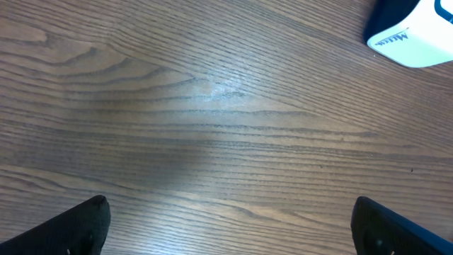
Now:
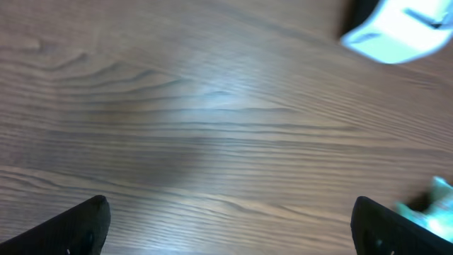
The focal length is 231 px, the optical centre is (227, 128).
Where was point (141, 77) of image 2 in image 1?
[152, 75]
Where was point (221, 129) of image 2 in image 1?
[234, 132]
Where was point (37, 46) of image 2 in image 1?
[43, 39]
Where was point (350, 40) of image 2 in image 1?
[373, 41]
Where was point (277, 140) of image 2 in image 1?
[292, 145]
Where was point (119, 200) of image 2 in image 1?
[126, 204]
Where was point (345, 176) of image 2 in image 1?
[359, 183]
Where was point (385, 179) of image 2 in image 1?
[400, 187]
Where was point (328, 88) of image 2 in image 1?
[348, 91]
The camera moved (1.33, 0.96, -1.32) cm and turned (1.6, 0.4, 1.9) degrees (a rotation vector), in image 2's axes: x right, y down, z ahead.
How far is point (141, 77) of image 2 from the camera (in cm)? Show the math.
Match in image 1: (152, 75)
Lens distortion: small
With the camera's turn undone = (152, 75) rotated by (-1.6, -0.4, -1.9) degrees = (149, 84)
Parallax in x = 149 - 141 = 8 px, too small to triangulate
Depth by eye: about 23.8 cm
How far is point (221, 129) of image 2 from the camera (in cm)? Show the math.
Match in image 1: (234, 132)
Lens distortion: small
With the camera's turn undone = (234, 132) rotated by (-1.6, -0.4, -1.9) degrees = (233, 138)
Parallax in x = 233 - 221 = 12 px
Pixels from centre = 233 - 227 = 6 px
Depth = (focal length * move right - pixels from centre * move ahead) / parallax = (231 * 1.33 - 6 * (-1.32)) / 12 = (307.23 - (-7.92)) / 12 = 315.15 / 12 = 26.3 cm
